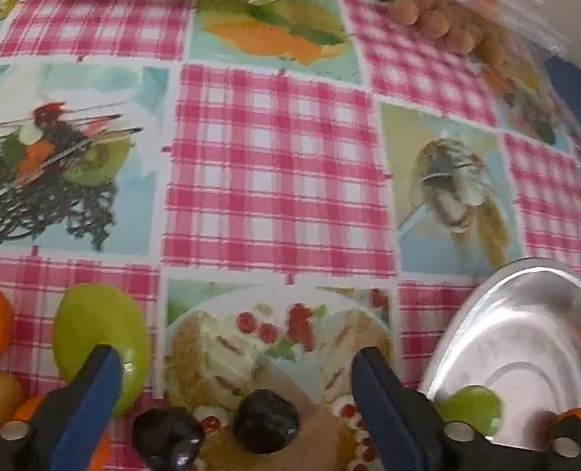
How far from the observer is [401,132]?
249mm

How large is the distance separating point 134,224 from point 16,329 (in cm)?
7.5

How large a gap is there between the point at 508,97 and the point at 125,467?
390 mm

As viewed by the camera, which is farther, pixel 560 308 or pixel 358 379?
pixel 560 308

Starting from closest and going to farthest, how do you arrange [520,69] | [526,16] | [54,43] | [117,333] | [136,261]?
[117,333]
[136,261]
[54,43]
[526,16]
[520,69]

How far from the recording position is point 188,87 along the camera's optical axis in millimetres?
212

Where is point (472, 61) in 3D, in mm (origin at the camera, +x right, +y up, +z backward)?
(175, 160, -320)

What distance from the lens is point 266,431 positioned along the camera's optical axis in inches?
5.78

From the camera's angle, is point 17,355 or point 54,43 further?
point 54,43

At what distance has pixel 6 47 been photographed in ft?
0.603

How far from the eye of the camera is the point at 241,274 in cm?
18.5

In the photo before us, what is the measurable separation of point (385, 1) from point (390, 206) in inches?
8.47

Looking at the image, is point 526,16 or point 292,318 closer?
point 292,318

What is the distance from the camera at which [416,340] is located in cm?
20.3

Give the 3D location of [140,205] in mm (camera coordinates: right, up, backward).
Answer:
(-72, 14, -181)

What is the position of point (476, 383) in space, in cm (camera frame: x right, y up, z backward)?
(11.2, -8.5, -20.5)

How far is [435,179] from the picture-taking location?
0.245 m

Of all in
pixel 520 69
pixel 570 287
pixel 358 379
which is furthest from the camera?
pixel 520 69

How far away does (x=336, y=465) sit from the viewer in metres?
0.168

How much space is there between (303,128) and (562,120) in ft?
1.040

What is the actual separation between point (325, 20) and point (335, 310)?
216mm

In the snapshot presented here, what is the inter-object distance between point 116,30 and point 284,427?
0.242 metres

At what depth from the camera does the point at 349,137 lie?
233mm
